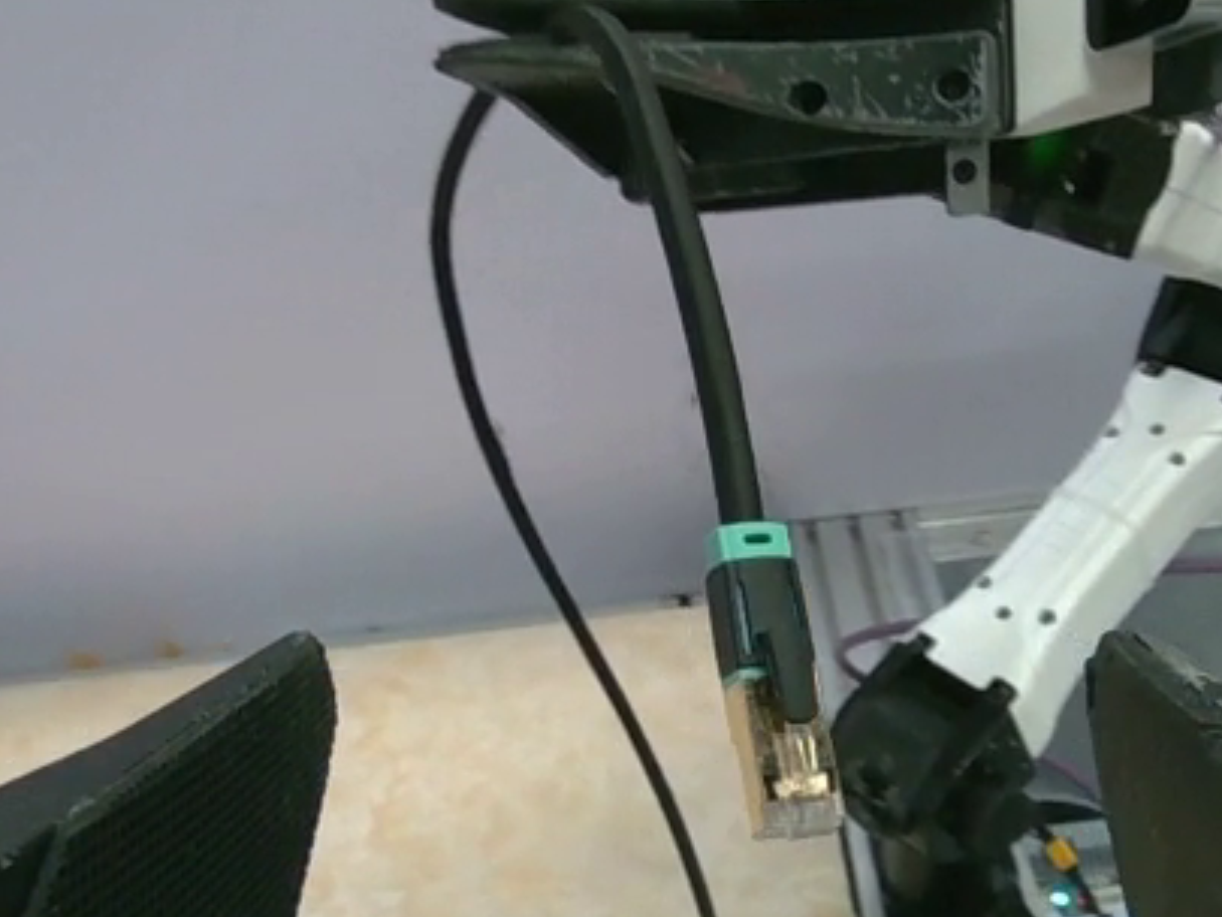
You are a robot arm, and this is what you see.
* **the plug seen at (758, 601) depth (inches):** 7.1
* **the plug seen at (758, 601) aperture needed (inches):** 0.5
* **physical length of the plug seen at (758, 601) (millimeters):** 44
